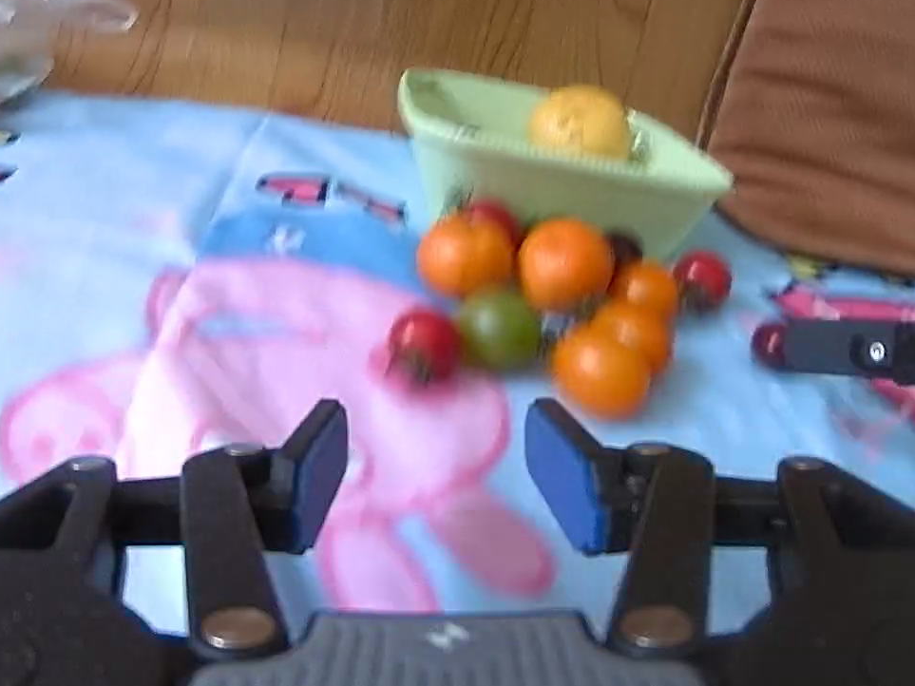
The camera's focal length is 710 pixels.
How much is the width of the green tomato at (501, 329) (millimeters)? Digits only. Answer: 28
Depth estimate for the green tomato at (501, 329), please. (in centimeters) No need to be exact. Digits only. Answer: 24
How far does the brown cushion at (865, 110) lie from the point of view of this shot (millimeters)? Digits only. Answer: 524
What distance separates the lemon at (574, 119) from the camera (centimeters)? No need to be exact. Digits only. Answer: 42
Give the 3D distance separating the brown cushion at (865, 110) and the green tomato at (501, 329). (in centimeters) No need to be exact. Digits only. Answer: 47
